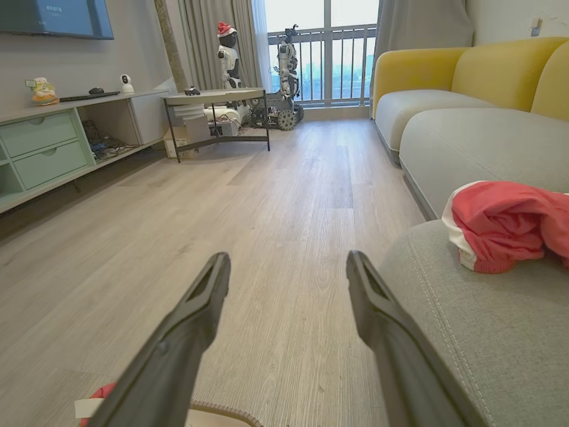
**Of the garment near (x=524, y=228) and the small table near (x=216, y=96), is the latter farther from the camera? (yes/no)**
Yes.

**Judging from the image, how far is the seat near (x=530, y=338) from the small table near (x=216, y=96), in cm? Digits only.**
214.4

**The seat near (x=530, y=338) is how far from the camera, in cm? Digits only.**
26.4

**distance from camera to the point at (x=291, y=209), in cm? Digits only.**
140.6

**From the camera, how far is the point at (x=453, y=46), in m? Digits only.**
2.867

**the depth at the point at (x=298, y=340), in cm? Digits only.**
72.5

